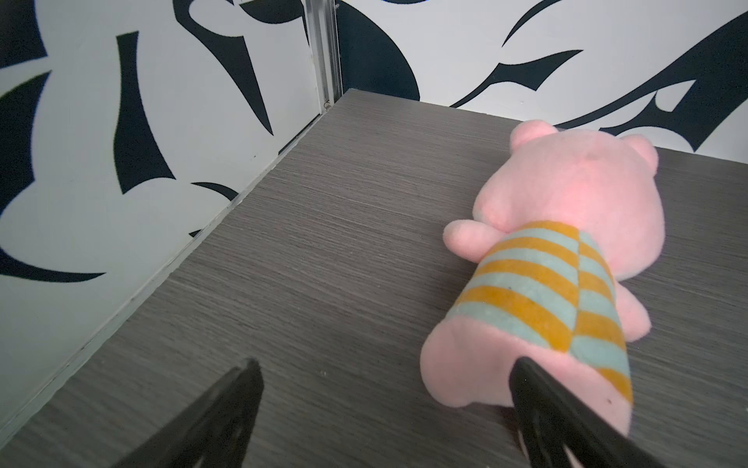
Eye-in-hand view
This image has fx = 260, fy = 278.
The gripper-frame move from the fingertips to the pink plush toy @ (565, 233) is 9.9cm right, 2.3cm up and 6.0cm forward.
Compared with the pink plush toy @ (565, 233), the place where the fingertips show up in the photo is lower.
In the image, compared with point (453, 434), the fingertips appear higher.
